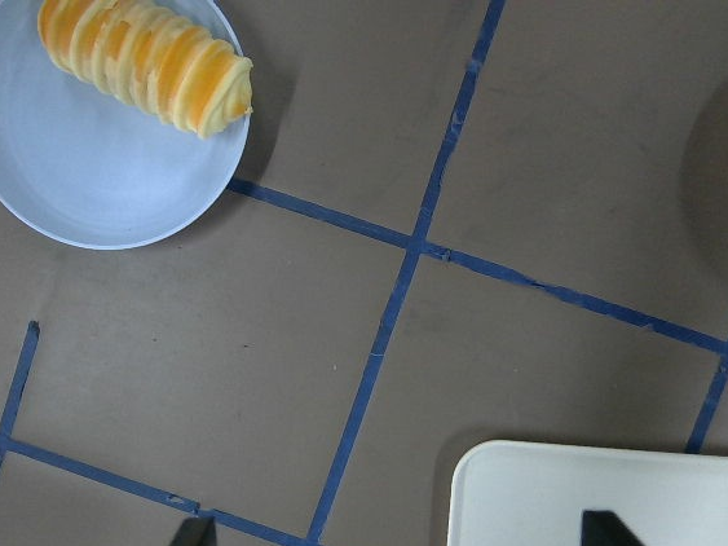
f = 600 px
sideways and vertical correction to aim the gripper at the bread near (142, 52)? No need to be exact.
left 14 cm / up 20 cm
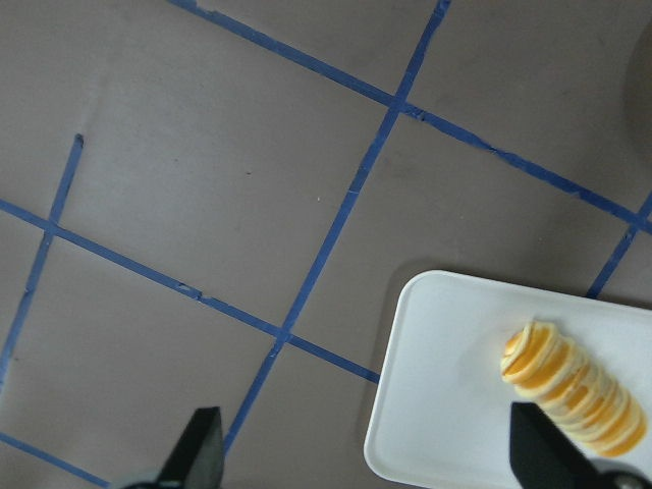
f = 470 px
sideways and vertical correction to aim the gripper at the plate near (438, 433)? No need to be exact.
right 9 cm / down 16 cm
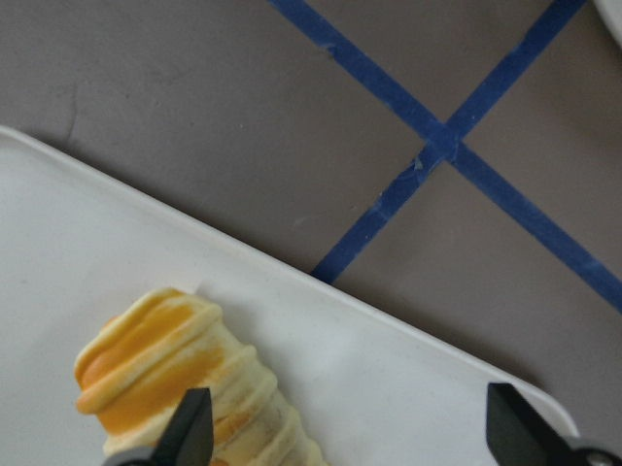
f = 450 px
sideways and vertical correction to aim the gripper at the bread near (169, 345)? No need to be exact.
left 6 cm / up 2 cm
